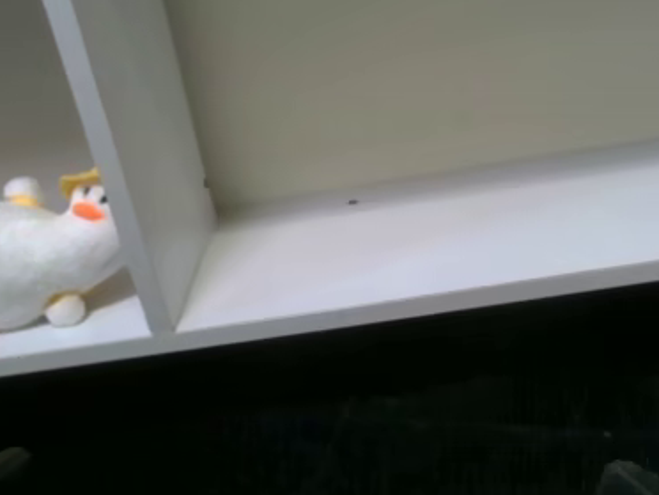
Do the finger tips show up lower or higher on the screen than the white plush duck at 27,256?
In the photo, the finger tips appear lower than the white plush duck at 27,256.

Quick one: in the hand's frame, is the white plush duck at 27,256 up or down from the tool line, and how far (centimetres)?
Go 6.5 centimetres down.

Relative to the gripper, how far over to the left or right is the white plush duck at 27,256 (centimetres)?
That's 16.7 centimetres left.

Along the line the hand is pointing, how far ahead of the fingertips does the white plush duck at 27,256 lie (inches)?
The white plush duck at 27,256 is 8.5 inches ahead.

